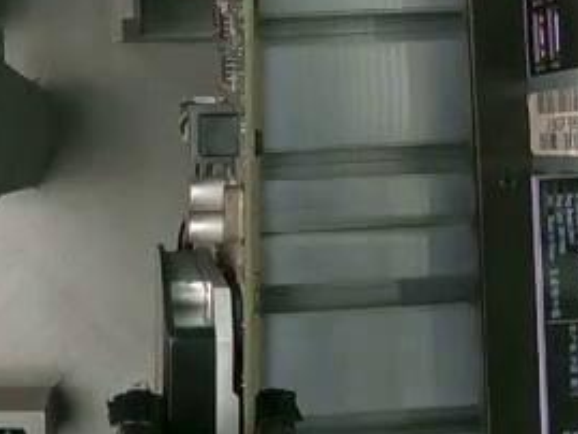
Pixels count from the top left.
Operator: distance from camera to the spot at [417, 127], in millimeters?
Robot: About 260 mm
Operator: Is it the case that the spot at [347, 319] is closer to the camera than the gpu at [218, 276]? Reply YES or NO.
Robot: NO
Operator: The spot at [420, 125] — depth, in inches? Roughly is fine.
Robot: About 10 in
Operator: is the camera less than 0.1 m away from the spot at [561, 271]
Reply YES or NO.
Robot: NO
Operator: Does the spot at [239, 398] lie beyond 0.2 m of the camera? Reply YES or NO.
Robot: NO
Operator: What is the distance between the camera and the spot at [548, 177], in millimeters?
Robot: About 248 mm
